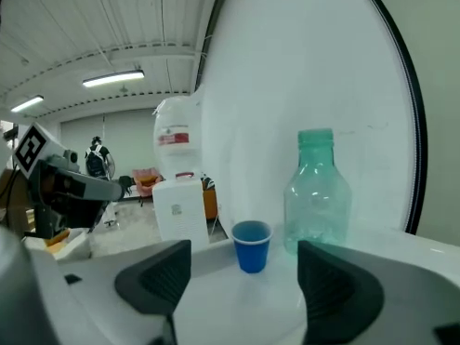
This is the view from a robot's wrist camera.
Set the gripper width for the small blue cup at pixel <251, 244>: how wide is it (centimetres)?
5.5 centimetres

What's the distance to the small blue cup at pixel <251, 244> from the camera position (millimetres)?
198 millimetres

